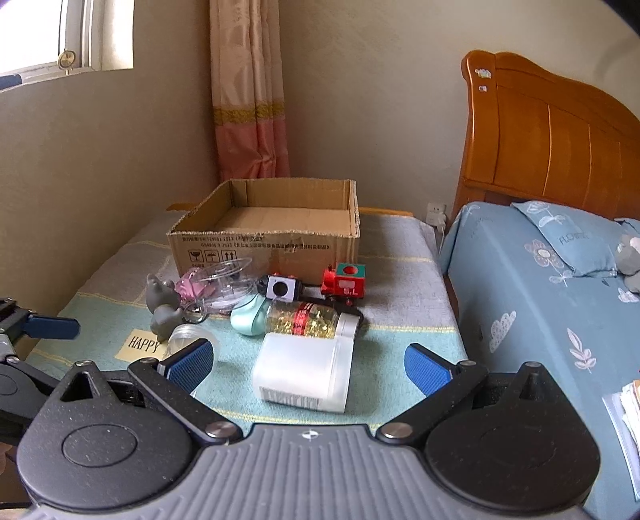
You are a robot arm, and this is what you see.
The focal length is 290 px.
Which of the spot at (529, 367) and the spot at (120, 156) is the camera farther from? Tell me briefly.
The spot at (120, 156), it's more distant.

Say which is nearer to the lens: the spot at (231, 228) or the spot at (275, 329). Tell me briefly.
The nearer one is the spot at (275, 329).

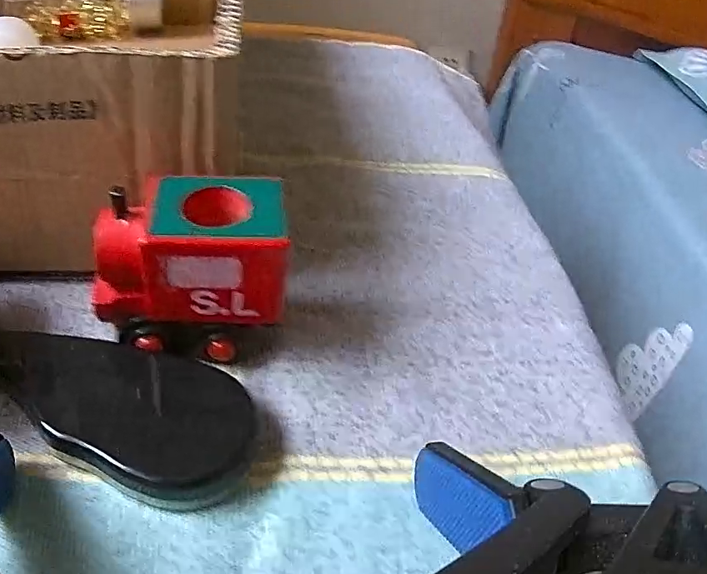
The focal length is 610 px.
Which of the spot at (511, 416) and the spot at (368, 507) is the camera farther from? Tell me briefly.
The spot at (511, 416), it's more distant.

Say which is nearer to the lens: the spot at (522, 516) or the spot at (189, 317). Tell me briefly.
The nearer one is the spot at (522, 516).

